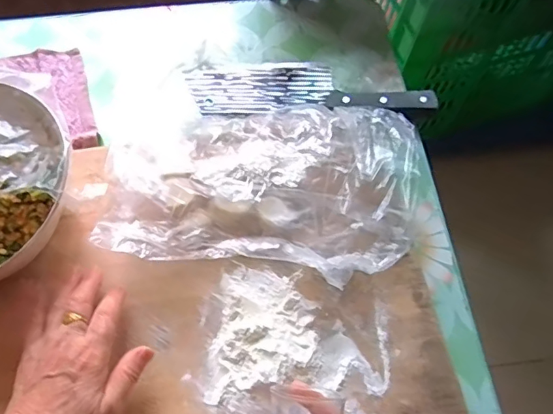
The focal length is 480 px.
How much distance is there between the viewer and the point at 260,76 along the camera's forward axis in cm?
56.1

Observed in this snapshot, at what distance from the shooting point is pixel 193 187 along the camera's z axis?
432mm

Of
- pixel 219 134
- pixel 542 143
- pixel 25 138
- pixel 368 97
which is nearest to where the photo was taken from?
pixel 25 138

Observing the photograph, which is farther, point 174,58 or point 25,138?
point 174,58

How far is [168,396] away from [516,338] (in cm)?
103.8

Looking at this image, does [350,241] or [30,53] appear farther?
[30,53]

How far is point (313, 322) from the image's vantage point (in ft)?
1.390

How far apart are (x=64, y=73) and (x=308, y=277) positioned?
37.3cm

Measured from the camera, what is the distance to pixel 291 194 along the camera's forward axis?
1.463 feet

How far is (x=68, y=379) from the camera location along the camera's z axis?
1.103 ft

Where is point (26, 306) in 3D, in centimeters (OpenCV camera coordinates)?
(-21.8, 8.7, 39.8)

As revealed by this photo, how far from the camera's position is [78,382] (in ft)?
1.105

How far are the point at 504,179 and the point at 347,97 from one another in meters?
0.883

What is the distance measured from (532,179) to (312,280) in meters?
0.986

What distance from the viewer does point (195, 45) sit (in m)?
0.570

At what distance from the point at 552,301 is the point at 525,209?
0.220 meters

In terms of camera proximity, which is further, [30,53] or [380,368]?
[30,53]

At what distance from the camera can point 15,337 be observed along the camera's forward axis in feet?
1.285

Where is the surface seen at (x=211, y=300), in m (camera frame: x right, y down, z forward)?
(-0.058, 0.083, 0.426)

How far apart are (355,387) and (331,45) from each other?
390 millimetres

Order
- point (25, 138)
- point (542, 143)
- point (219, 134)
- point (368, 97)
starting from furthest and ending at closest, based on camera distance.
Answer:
1. point (542, 143)
2. point (368, 97)
3. point (219, 134)
4. point (25, 138)

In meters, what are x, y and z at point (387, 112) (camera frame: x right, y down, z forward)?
(0.111, -0.097, 0.509)

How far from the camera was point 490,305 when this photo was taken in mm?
1243
